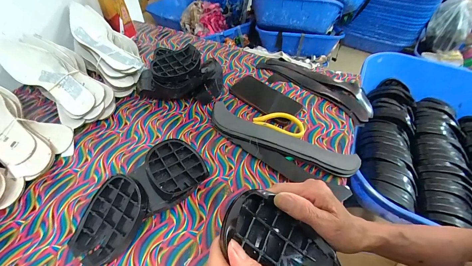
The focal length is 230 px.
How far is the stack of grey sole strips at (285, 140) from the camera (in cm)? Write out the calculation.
Edge pixels: (212, 113), (357, 170)
Actual size ≈ 29.4 cm
Size in the image = √((357 − 212)² + (170 − 113)²) = 156 px
Distance = focal length × actual size ÷ size in the image = 230 × 29.4 ÷ 156 = 43.3 cm
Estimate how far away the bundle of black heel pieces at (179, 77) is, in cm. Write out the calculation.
Edge pixels: (137, 83), (223, 83)
Actual size ≈ 19.9 cm
Size in the image = 223 − 137 = 86 px
Distance = focal length × actual size ÷ size in the image = 230 × 19.9 ÷ 86 = 53.2 cm
